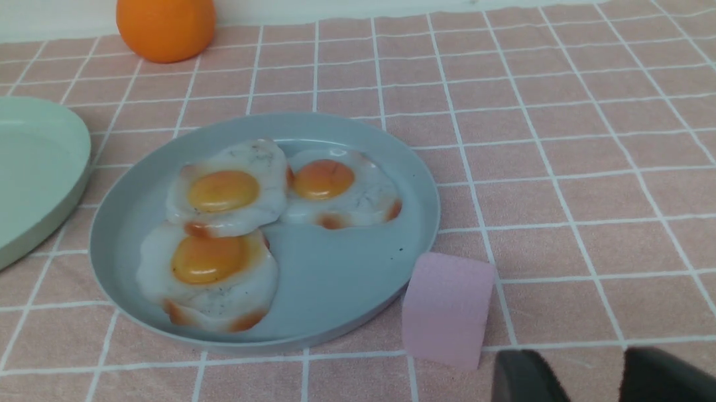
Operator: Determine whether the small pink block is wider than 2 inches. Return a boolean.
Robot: false
